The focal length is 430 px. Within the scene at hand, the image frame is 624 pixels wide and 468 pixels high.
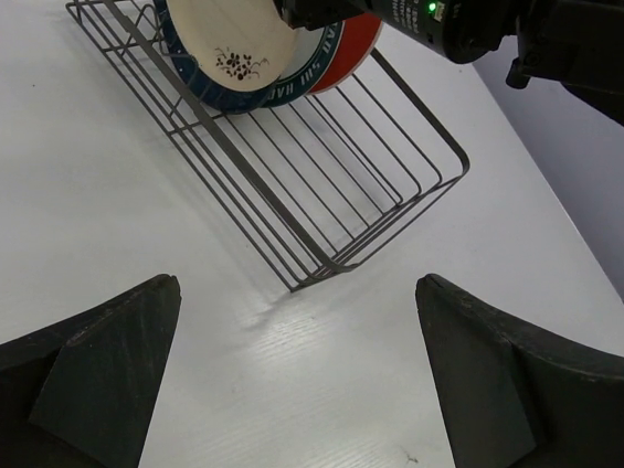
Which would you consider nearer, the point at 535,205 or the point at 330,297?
the point at 330,297

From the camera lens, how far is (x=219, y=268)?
394mm

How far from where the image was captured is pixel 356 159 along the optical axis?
554 mm

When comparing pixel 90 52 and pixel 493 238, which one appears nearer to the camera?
pixel 90 52

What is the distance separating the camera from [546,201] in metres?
0.747

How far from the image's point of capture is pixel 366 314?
0.453 m

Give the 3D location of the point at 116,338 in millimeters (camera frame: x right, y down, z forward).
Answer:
(-47, 25, 103)

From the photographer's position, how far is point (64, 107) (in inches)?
15.50

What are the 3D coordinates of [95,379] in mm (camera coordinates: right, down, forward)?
(-47, 32, 94)

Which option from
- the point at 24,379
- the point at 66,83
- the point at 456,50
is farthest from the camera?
the point at 66,83

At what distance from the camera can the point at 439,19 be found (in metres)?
0.181

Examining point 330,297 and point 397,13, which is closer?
point 397,13

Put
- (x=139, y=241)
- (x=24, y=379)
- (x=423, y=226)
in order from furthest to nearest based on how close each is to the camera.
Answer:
(x=423, y=226) > (x=139, y=241) > (x=24, y=379)

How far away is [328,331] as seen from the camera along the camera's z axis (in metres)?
0.421

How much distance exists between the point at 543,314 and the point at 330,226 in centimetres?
34.5

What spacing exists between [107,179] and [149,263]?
8.7 cm

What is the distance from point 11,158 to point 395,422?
1.343 feet

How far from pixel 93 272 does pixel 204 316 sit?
0.312 ft

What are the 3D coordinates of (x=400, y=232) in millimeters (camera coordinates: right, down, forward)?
(106, -2, 520)

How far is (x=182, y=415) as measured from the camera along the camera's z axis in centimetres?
32.6

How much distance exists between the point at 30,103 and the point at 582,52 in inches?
16.42

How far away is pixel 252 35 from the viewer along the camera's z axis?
36.0 centimetres

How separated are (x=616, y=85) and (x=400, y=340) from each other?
33.4cm
